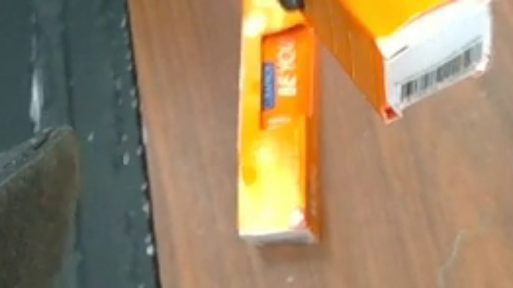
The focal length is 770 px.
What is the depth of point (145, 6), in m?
0.51
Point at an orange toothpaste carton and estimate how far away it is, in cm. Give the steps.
Pixel: (277, 192)
Edge pixels: (239, 107), (316, 107)
Apparent span = 316 - 239 = 77 px
Physical span ≈ 4.2 cm
Depth = focal length * physical span / apparent span = 770 * 4.2 / 77 = 42.0 cm
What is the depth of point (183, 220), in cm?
43.8
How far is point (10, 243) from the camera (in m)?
0.12
